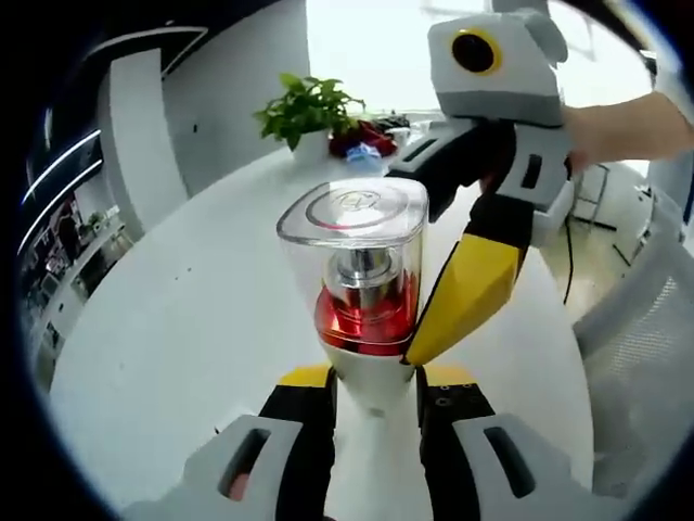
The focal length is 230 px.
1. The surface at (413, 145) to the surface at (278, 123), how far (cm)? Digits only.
74.4
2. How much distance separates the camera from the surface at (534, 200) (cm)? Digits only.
6.7
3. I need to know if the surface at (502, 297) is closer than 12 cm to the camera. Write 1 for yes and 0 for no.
1
